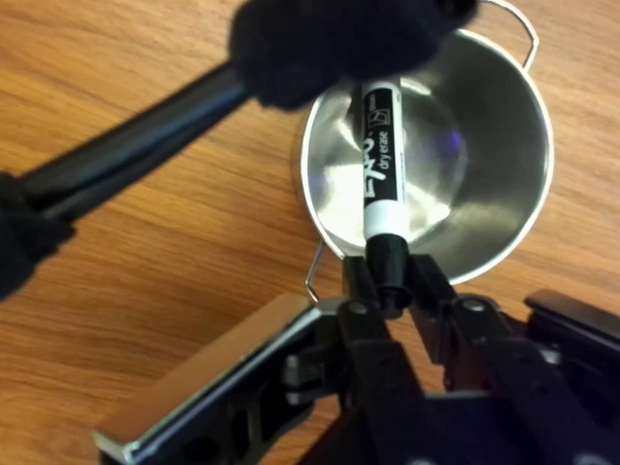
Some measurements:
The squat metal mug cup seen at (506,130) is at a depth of 20cm.
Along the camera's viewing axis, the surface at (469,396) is 10cm out.
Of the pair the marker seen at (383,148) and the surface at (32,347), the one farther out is the surface at (32,347).
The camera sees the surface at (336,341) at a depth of 12cm.
